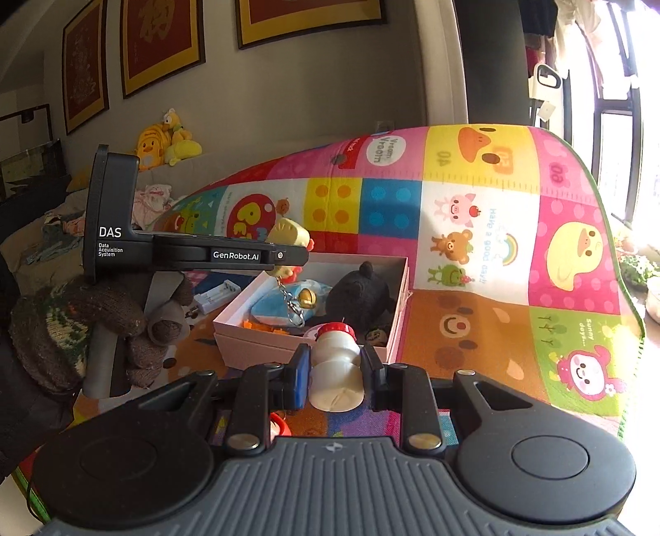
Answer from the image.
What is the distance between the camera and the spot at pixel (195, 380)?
0.083 metres.
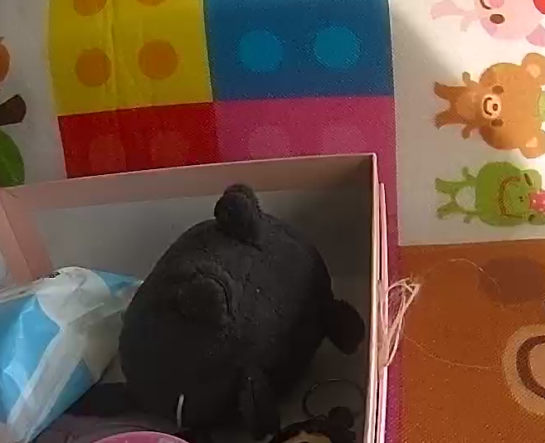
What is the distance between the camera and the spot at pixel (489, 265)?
0.295 metres.
